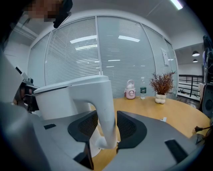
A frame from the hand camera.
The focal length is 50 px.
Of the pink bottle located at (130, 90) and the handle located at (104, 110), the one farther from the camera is the pink bottle.
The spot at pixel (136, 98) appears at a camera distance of 506 mm.
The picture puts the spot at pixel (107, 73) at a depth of 674 mm.
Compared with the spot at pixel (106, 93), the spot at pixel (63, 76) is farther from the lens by 534 mm.
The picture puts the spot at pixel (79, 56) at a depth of 603 mm.
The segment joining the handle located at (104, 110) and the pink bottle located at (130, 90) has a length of 470 mm.
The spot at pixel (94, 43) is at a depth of 598 mm.
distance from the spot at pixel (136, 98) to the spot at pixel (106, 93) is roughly 556 mm
